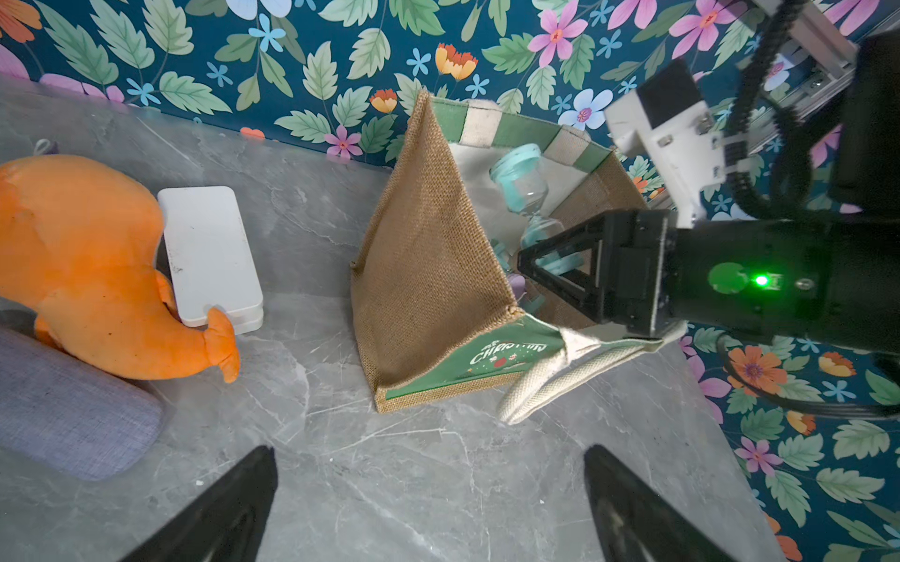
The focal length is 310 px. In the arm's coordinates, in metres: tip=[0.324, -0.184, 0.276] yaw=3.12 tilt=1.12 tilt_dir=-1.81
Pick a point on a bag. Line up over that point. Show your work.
Bag: pixel (448, 338)
Spot straight below the gripper: (318, 498)
Offset right in the image: about 0.048 m
Offset up in the image: about 0.083 m
Image right, in the arm's axes = (cos(yaw), sin(yaw)) = (cos(3.12), sin(3.12)) = (-1.000, 0.022)
Image up, in the arm's axes = (-sin(yaw), cos(yaw)) = (-0.022, -1.000)
Move = offset right * image right + offset up * image up = 0.048 * (-1.000, 0.022) + 0.083 * (-0.022, -1.000) = (-0.050, -0.082) m
Goal = tip + move = (0.324, -0.184) + (-0.050, -0.082) = (0.274, -0.266) m
Distance to move = sqrt((-0.050)^2 + (-0.082)^2) = 0.096 m
Already lined up (within 0.02 m)? 0.096 >= 0.02, so no
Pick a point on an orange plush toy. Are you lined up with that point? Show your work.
Orange plush toy: pixel (79, 217)
Spot straight below the gripper: (318, 498)
Offset right in the image: about -0.220 m
Offset up in the image: about 0.161 m
Image right, in the arm's axes = (cos(yaw), sin(yaw)) = (cos(3.12), sin(3.12)) = (-1.000, 0.022)
Image up, in the arm's axes = (-sin(yaw), cos(yaw)) = (-0.022, -1.000)
Move = offset right * image right + offset up * image up = -0.220 * (-1.000, 0.022) + 0.161 * (-0.022, -1.000) = (0.216, -0.166) m
Goal = tip + move = (0.324, -0.184) + (0.216, -0.166) = (0.540, -0.350) m
Distance to move = sqrt(0.216^2 + (-0.166)^2) = 0.272 m
Lined up (within 0.02 m)? 0.272 >= 0.02, so no
